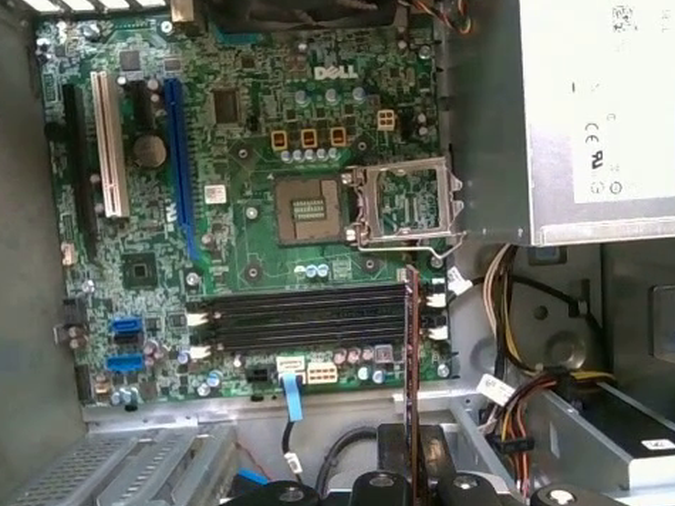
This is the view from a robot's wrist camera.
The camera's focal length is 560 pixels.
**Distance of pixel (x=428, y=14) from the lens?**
about 35.1 centimeters

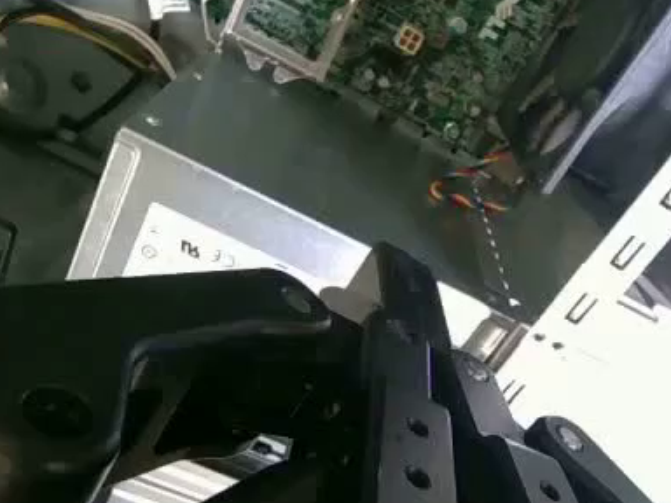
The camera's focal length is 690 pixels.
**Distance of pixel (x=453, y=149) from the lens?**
about 35.4 centimeters

